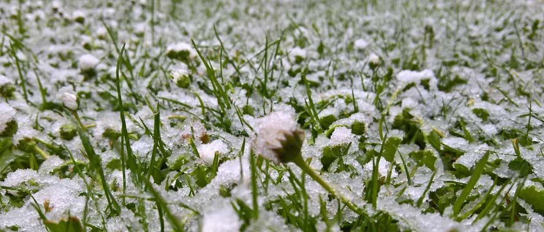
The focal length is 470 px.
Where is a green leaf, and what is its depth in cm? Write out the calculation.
Location: (470, 184)
Edge pixels: (453, 215), (489, 152)
Span in the image = √((489 − 453)² + (215 − 152)²) = 73 px
Real span ≈ 2.0 cm
Depth = focal length × real span ÷ span in the image = 470 × 2.0 ÷ 73 = 12.9 cm
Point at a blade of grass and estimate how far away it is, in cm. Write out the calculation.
Location: (124, 127)
Edge pixels: (122, 44), (136, 184)
Span in the image = √((136 − 122)² + (184 − 44)²) = 141 px
Real span ≈ 4.1 cm
Depth = focal length × real span ÷ span in the image = 470 × 4.1 ÷ 141 = 13.7 cm
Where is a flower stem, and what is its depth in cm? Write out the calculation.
Location: (325, 184)
Edge pixels: (294, 158), (366, 215)
Span in the image = √((366 − 294)² + (215 − 158)²) = 92 px
Real span ≈ 2.3 cm
Depth = focal length × real span ÷ span in the image = 470 × 2.3 ÷ 92 = 11.8 cm
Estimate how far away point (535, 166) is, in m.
0.153
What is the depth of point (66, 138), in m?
0.185
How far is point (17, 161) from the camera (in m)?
0.178
